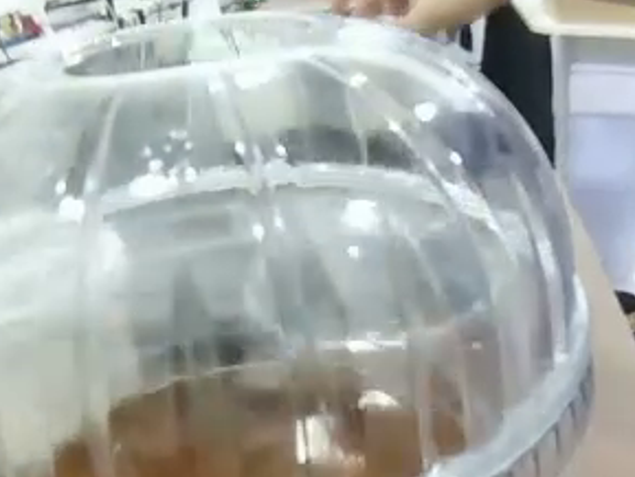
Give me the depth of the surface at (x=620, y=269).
2415 millimetres
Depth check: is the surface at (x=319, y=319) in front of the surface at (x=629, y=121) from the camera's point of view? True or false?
true
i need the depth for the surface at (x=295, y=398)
80 millimetres
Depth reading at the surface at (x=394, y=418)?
82 millimetres
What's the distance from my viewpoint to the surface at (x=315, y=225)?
85 millimetres
